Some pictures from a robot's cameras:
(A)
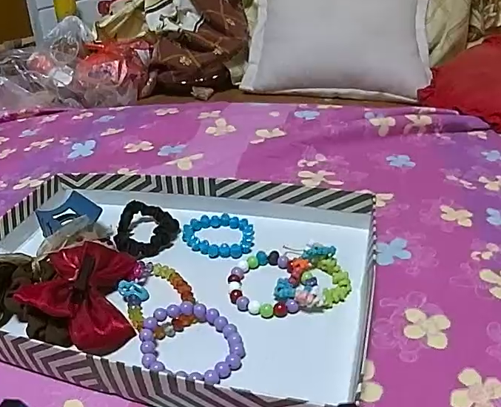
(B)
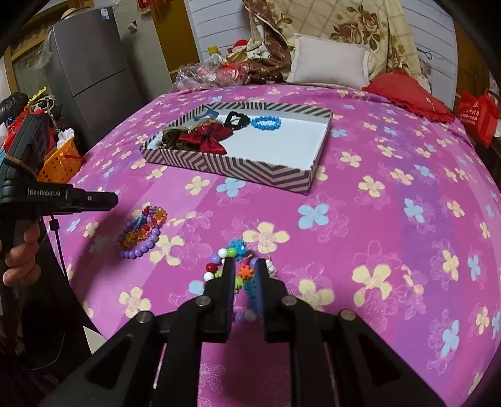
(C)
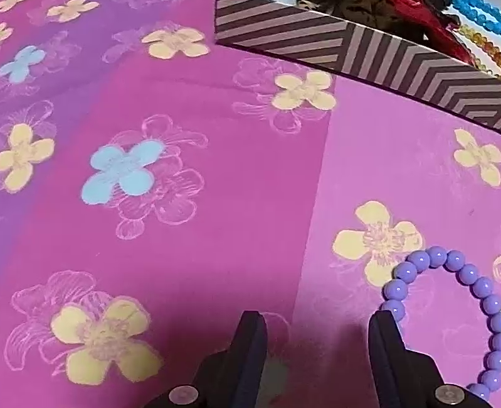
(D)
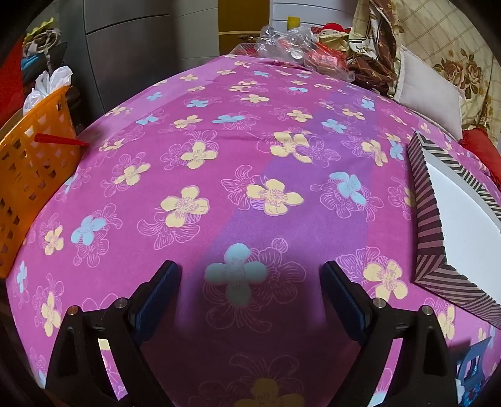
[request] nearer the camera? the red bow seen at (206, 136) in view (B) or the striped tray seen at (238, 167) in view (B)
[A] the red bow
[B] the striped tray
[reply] B
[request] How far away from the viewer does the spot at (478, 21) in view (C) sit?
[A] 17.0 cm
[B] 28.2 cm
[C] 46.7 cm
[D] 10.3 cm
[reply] B
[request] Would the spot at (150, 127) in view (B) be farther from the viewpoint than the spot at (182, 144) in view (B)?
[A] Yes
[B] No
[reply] A
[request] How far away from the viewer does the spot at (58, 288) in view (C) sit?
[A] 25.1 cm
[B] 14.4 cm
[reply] B
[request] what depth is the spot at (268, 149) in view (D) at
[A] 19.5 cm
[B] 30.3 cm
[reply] A
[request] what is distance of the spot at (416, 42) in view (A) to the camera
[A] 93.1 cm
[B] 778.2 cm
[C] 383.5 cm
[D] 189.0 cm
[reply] A
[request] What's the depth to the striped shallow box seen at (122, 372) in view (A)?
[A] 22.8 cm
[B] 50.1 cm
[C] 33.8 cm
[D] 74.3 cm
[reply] A
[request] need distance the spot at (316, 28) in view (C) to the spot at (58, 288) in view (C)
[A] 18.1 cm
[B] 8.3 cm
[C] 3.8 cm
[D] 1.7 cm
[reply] A
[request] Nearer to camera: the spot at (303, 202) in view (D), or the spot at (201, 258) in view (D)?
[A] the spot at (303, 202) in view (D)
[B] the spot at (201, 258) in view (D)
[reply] B
